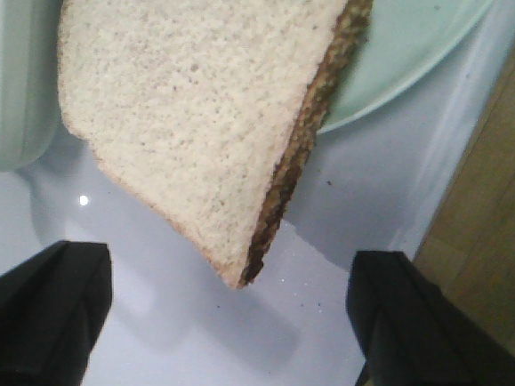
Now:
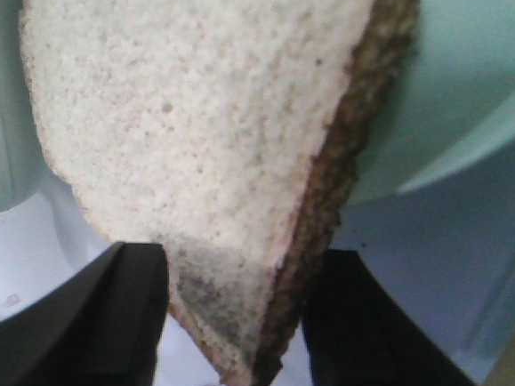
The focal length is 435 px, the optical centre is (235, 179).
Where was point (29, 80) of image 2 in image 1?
[61, 53]
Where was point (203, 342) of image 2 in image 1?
[204, 248]
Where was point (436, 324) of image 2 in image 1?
[371, 234]
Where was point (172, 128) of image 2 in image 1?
[197, 82]
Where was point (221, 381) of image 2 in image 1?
[218, 275]
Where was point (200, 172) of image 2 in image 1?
[217, 112]
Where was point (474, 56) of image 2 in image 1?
[403, 43]
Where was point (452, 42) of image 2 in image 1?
[390, 34]
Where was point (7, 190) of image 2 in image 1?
[19, 147]
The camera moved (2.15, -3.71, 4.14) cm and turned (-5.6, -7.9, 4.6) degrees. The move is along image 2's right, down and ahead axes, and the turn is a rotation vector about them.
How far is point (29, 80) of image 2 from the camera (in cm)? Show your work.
Match in image 1: (61, 53)
Lens distortion: small
Without the rotation = (61, 53) rotated by (5.6, 7.9, -4.6) degrees = (112, 24)
Shift in x = 112 - 29 = 83 px
Pixels from centre = 112 - 235 = -123 px
Depth = (focal length · move right - pixels from centre · move ahead) / shift = (435 · 2.15 - (-123) · 4.14) / 83 = (935.25 - (-509.22)) / 83 = 1444.47 / 83 = 17.4 cm
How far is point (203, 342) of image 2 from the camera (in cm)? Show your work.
Match in image 1: (204, 248)
Lens distortion: small
Without the rotation = (204, 248) rotated by (5.6, 7.9, -4.6) degrees = (268, 205)
Shift in y = 205 - 342 = -137 px
Pixels from centre = 205 - 179 = 26 px
Depth = (focal length · move down - pixels from centre · move ahead) / shift = (435 · (-3.71) - 26 · 4.14) / (-137) = (-1613.85 - 107.64) / (-137) = -1721.49 / (-137) = 12.6 cm
